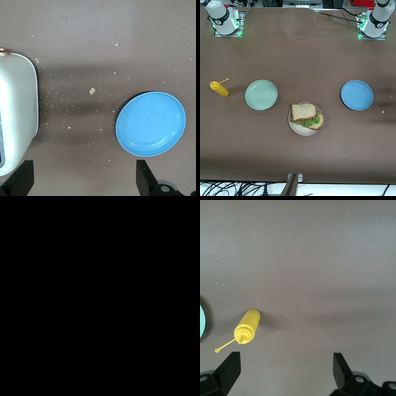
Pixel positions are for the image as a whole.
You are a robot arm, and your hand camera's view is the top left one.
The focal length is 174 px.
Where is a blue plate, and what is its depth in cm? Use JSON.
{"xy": [151, 123], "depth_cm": 49.7}
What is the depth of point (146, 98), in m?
0.469
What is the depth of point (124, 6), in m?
0.403
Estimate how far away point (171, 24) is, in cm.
42.3
